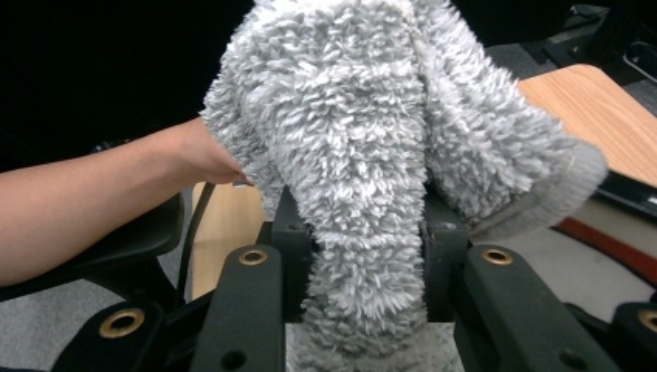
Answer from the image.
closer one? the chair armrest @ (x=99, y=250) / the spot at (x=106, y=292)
The chair armrest @ (x=99, y=250).
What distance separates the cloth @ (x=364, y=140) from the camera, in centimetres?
Somewhere near 7.7 centimetres.
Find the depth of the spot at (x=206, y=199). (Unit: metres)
Its depth is about 0.403 metres.
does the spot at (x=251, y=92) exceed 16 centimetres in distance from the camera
No
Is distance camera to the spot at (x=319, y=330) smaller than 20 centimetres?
Yes
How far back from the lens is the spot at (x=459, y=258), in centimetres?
Roughly 7.7 centimetres.
